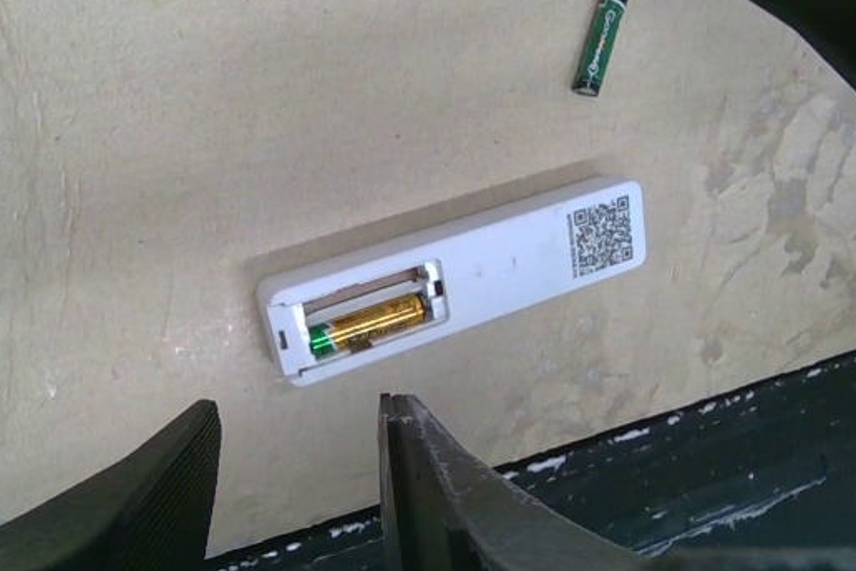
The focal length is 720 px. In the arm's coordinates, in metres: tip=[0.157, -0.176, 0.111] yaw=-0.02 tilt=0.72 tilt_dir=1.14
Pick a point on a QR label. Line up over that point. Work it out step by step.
QR label: at (601, 223)
Where the gripper would land: (219, 302)
Error right in the picture ≈ 0.138 m
Error up in the picture ≈ 0.027 m
Picture right, in the arm's axes = (cos(yaw), sin(yaw)) = (cos(-0.02), sin(-0.02)) = (1.000, -0.020)
Picture up, in the arm's axes = (-sin(yaw), cos(yaw)) = (0.020, 1.000)
Move = error right × picture right + error up × picture up = 0.138 × (1.000, -0.020) + 0.027 × (0.020, 1.000) = (0.139, 0.024) m
Target = tip + move = (0.157, -0.176) + (0.139, 0.024) = (0.296, -0.152) m
Length of the move = √(0.139² + 0.024²) = 0.141 m
Lined up to begin with (within 0.02 m)? 0.141 ≥ 0.02, so no
